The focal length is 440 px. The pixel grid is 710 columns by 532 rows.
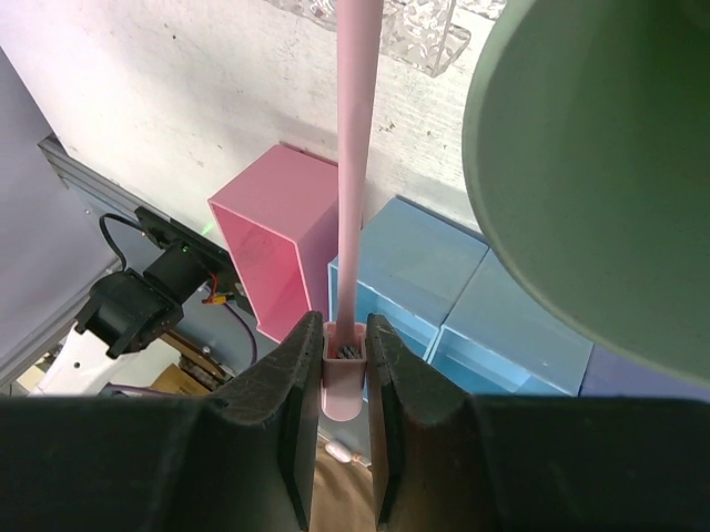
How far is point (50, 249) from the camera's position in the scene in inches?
28.13

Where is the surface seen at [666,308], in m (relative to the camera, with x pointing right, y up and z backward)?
(0.066, -0.009, -0.091)

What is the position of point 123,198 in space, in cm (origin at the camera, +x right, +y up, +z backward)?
(-31.3, 9.0, -59.4)

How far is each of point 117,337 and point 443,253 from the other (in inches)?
15.35

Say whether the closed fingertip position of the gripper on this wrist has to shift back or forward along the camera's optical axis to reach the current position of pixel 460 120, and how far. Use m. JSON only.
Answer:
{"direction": "forward", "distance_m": 0.076}

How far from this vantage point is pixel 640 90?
4.70 inches

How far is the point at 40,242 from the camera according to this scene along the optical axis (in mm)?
692

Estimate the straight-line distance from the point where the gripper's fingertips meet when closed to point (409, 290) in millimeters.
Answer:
103

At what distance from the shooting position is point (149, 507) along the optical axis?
1.11 inches

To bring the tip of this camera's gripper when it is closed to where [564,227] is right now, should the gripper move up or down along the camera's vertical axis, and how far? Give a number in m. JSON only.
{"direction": "up", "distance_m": 0.027}

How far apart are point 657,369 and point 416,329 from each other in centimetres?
30.8

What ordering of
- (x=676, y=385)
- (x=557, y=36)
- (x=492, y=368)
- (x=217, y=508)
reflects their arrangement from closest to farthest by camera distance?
(x=217, y=508) → (x=557, y=36) → (x=676, y=385) → (x=492, y=368)

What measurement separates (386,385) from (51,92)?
1.882 feet

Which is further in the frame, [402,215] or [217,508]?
[402,215]

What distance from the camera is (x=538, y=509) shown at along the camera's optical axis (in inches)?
1.11

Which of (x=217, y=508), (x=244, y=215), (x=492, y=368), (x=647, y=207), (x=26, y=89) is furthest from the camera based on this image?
(x=26, y=89)

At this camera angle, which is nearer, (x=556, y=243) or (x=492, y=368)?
(x=556, y=243)

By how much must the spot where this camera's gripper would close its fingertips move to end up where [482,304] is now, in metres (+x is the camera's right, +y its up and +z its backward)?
(0.074, -0.003, -0.092)

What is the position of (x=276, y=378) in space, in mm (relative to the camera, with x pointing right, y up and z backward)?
(-15, -22, -85)

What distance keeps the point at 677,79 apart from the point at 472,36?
0.09 metres

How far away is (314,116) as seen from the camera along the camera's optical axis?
283 millimetres

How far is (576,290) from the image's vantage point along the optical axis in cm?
9.3

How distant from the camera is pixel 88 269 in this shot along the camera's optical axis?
2.641ft

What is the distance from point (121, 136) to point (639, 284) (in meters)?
0.51

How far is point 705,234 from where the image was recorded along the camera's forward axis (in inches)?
3.93

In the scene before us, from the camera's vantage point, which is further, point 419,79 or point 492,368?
point 492,368

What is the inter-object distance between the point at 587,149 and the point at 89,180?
67.6cm
